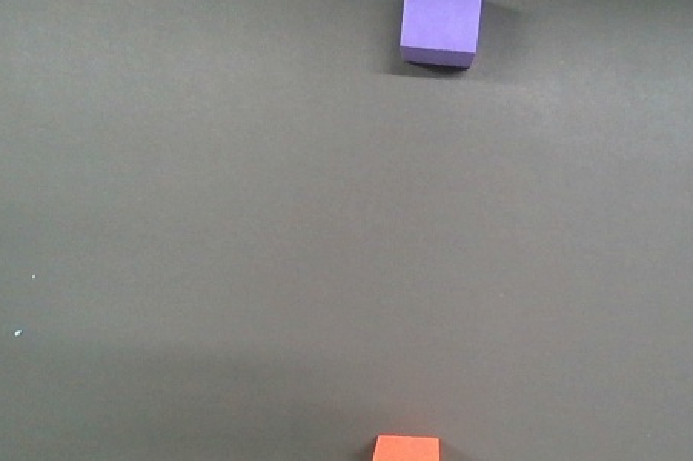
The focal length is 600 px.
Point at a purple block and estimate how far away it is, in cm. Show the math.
Position in the image: (443, 0)
Edges: (402, 13), (479, 21)
Size in pixels = √((479 - 402)² + (21 - 13)²) = 77 px
Real size ≈ 6.0 cm
Distance = focal length · real size / size in pixels = 600 · 6.0 / 77 = 46.8 cm
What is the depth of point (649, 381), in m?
0.57
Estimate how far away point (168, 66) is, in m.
0.54
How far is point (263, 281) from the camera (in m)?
0.57
